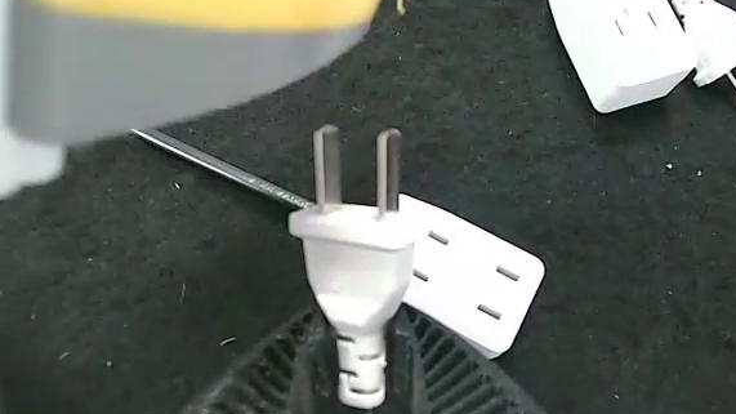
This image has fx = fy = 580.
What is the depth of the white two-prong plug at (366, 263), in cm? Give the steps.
Physical span ≈ 2.2 cm
Opposite edges: (307, 275), (412, 254)
Span in pixels = √((412 - 307)² + (275 - 254)²) = 107 px
Distance from the camera = focal length · physical span / span in pixels = 580 · 2.2 / 107 = 11.9 cm
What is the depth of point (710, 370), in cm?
17.3
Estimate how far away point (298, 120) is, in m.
0.184
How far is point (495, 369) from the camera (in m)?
0.107
